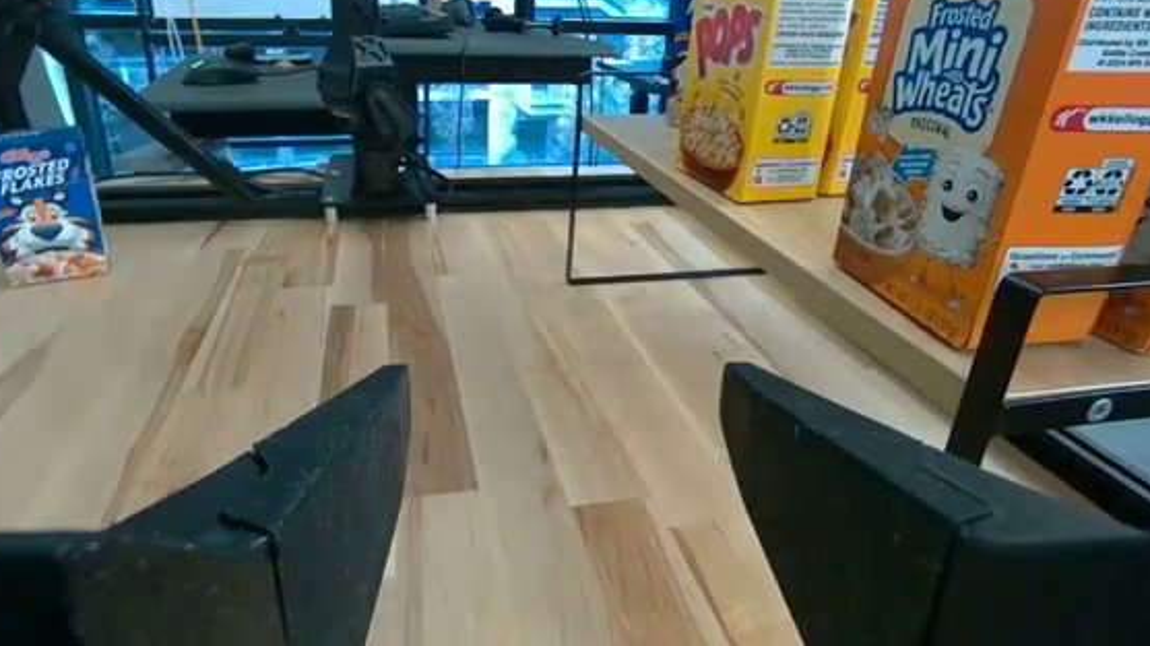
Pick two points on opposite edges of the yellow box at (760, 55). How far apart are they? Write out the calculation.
Actual size ≈ 7.5 cm
Opposite edges: (692, 45), (839, 67)
Apparent size = sqrt((839 - 692)^2 + (67 - 45)^2) = 149 px
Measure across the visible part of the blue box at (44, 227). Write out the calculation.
Actual size ≈ 12.5 cm
Opposite edges: (24, 131), (55, 280)
Apparent size = sqrt((55 - 24)^2 + (280 - 131)^2) = 152 px
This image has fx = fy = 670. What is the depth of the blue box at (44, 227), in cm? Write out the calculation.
Depth = focal length * actual size / apparent size = 670 * 12.5 / 152 = 55.1 cm
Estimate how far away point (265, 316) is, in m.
0.522
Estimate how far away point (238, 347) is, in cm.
47.8
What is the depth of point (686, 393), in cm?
44.0
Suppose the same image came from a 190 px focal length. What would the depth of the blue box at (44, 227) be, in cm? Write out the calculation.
Depth = focal length * actual size / apparent size = 190 * 12.5 / 152 = 15.6 cm
